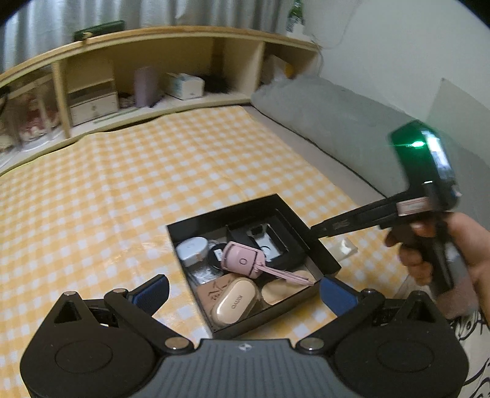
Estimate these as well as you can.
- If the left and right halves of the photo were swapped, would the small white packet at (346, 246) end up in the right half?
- No
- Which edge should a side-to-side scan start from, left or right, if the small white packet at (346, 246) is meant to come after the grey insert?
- Left
